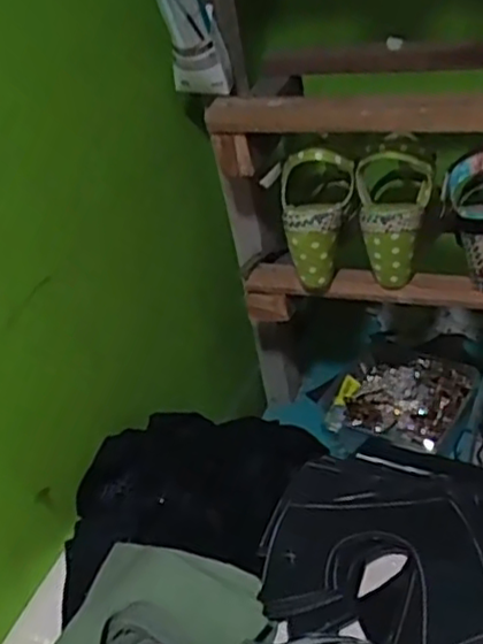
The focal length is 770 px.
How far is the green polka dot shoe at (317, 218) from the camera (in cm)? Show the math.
Edge pixels: (316, 147), (316, 292)
Physical size across the line of sight ≈ 15.3 cm
Size in the image = 292 − 147 = 145 px
Distance = focal length × physical size / size in the image = 770 × 15.3 / 145 = 81.2 cm
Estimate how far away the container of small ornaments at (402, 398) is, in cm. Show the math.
Edge pixels: (339, 383), (462, 412)
Physical size across the line of sight ≈ 15.3 cm
Size in the image = √((462 − 339)² + (412 − 383)²) = 126 px
Distance = focal length × physical size / size in the image = 770 × 15.3 / 126 = 93.5 cm
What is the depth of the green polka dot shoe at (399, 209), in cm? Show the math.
Edge pixels: (409, 152), (379, 284)
Physical size across the line of sight ≈ 13.6 cm
Size in the image = √((409 − 379)² + (284 − 152)²) = 135 px
Distance = focal length × physical size / size in the image = 770 × 13.6 / 135 = 77.6 cm
